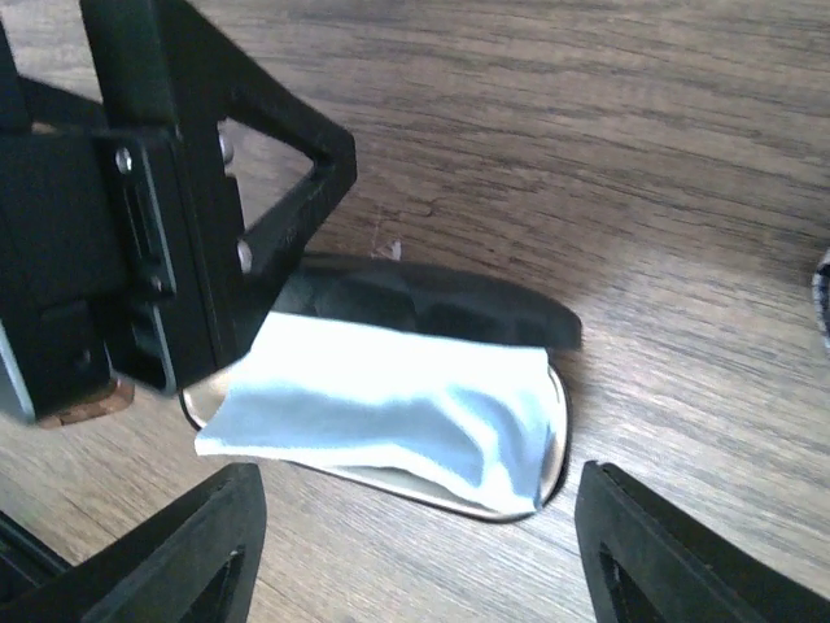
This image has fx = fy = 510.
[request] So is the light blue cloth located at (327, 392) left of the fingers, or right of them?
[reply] Left.
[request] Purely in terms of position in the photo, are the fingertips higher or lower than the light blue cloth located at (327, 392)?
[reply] Lower.
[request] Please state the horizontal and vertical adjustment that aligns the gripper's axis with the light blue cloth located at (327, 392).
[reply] Left 3.4 centimetres, then down 3.5 centimetres.
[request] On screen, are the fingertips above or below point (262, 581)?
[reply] Above.
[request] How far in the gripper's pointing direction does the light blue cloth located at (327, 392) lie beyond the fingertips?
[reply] Around 8.5 centimetres.
